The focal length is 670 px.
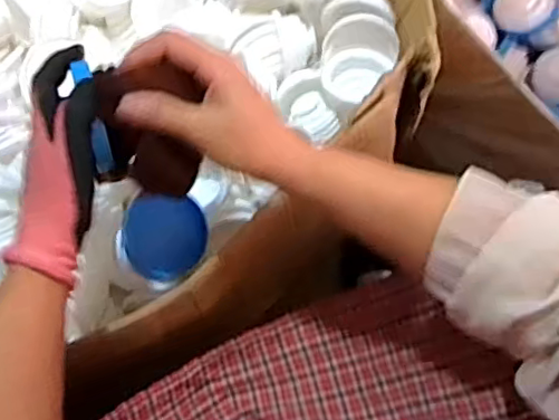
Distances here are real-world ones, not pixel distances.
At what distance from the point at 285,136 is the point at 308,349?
0.230 metres

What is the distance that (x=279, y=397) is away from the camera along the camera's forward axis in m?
0.577

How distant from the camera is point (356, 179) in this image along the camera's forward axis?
1.416 ft

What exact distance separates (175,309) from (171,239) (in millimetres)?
91

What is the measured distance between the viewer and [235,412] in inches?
22.83

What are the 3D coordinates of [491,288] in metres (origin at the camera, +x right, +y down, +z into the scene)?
(0.126, 0.046, 0.431)

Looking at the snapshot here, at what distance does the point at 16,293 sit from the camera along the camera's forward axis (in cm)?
41.4

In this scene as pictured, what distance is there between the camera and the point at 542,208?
0.433 metres

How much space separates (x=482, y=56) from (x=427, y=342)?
0.946ft

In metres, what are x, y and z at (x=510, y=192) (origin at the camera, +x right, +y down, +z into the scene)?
(0.142, -0.012, 0.440)

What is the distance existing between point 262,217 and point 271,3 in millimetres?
264

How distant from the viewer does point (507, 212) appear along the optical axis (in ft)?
1.413

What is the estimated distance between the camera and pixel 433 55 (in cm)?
60.8

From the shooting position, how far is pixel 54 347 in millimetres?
430

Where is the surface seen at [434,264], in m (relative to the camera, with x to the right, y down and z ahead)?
(0.095, 0.033, 0.441)

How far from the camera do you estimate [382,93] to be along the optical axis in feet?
1.969
